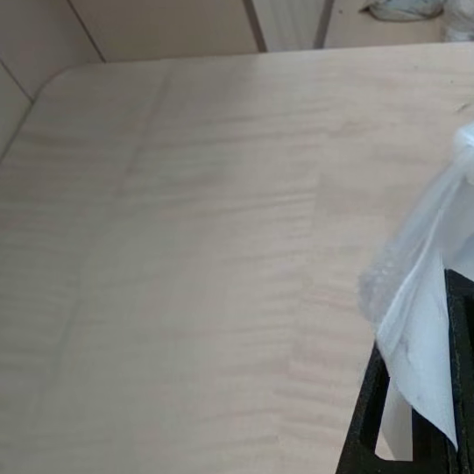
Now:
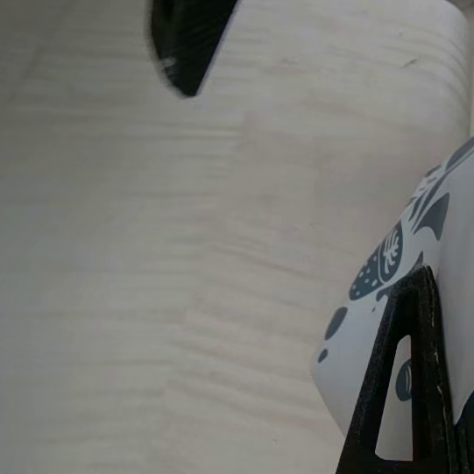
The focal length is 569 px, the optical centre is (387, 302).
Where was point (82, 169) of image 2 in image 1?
[183, 246]
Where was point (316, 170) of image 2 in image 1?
[390, 217]
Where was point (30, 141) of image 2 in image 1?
[136, 228]
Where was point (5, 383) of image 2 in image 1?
[137, 443]
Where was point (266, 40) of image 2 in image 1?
[330, 108]
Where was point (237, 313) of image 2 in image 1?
[335, 358]
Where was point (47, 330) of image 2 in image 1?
[168, 392]
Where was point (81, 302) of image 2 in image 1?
[194, 364]
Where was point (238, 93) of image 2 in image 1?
[311, 158]
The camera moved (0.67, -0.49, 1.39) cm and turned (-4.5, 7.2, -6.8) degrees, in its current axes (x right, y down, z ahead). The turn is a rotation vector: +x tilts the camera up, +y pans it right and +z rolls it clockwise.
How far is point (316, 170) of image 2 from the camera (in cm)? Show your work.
Same point in image 1: (390, 217)
Lens distortion: small
With the camera's turn undone = (390, 217) rotated by (4.5, -7.2, 6.8) degrees = (331, 167)
Shift in x = 331 - 316 = 15 px
Pixels from centre = 331 - 387 = -56 px
Depth = (focal length × move right - pixels from centre × move ahead) / shift = (569 × 0.67 - (-56) × 1.39) / 15 = (381.23 - (-77.84)) / 15 = 459.07 / 15 = 30.6 cm
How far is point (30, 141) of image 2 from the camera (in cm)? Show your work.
Same point in image 1: (136, 228)
Lens distortion: too large to triangulate
Depth ≈ 30.7 cm
